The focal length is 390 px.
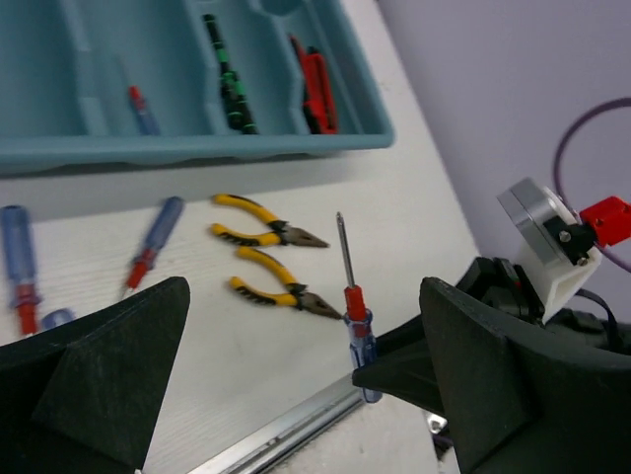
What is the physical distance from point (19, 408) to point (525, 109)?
0.82 metres

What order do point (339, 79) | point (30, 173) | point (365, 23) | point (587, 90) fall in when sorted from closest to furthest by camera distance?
point (30, 173)
point (339, 79)
point (587, 90)
point (365, 23)

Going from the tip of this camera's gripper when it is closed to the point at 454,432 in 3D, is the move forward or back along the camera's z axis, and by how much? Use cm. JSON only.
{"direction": "back", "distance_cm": 3.6}

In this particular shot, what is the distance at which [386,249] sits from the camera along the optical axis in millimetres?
589

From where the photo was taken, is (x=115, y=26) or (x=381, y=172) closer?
(x=115, y=26)

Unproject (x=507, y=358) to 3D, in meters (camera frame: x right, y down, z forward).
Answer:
(0.040, 0.025, 0.080)

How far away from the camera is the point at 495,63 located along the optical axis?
73.0 cm

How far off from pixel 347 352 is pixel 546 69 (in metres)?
0.61

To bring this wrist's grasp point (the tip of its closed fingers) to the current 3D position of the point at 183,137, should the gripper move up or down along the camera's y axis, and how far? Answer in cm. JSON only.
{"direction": "up", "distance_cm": 10.4}

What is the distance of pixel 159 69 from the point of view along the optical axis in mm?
413

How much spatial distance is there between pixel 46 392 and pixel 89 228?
1.010 feet

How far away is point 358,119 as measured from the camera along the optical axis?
554 mm

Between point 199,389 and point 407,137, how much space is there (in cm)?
57.7

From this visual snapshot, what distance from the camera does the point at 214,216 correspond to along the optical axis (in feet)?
1.38

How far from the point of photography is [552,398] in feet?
0.21

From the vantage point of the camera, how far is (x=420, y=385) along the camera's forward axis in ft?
0.85

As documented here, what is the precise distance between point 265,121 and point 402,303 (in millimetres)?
323

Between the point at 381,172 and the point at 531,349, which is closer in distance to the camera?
the point at 531,349

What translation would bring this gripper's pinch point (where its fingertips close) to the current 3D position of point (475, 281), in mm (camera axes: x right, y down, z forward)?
(110, 10, 104)

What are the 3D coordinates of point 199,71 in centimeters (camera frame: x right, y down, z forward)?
(-12.1, -17.4, 39.0)

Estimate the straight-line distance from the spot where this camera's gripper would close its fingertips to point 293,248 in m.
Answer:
0.33

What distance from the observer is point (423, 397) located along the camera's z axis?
26.5 centimetres

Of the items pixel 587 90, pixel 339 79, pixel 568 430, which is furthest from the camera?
pixel 587 90

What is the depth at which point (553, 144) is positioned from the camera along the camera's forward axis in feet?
2.26

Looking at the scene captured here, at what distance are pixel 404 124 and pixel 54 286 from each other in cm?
63.1

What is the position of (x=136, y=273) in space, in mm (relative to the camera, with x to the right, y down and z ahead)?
(-161, 27, 340)

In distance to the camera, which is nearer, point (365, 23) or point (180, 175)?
point (180, 175)
